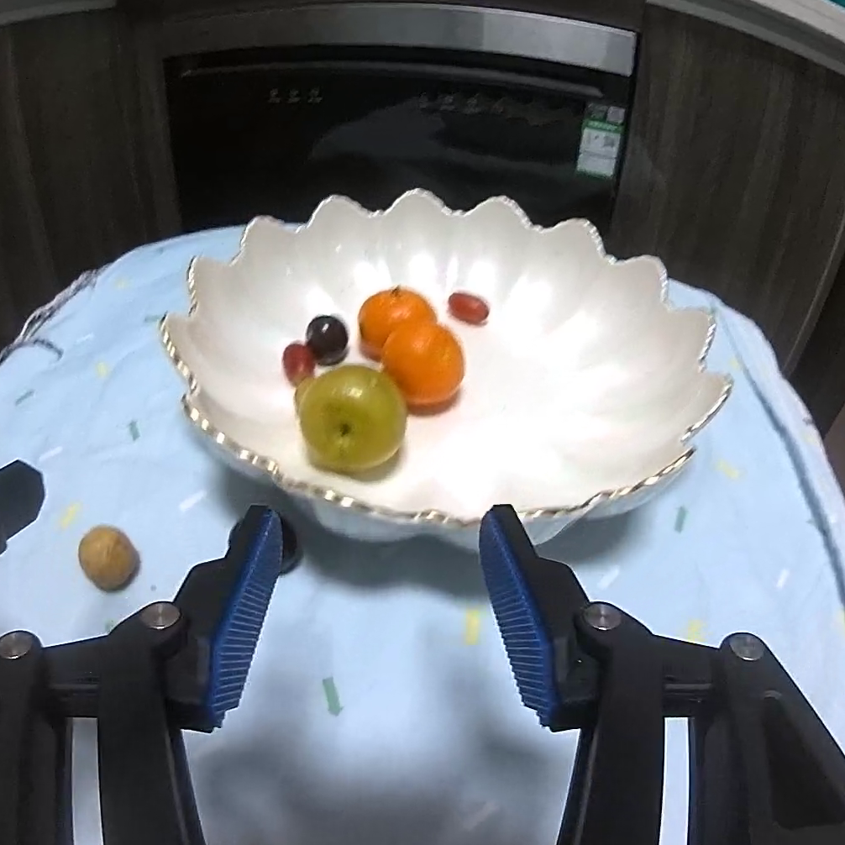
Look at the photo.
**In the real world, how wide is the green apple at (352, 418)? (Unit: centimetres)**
around 4.7 cm

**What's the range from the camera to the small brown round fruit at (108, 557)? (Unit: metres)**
around 0.181 m

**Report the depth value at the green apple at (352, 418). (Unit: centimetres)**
around 21.6 cm

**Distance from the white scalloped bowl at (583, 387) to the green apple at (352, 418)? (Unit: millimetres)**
around 148 mm

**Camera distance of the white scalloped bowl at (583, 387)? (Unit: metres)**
around 0.285 m

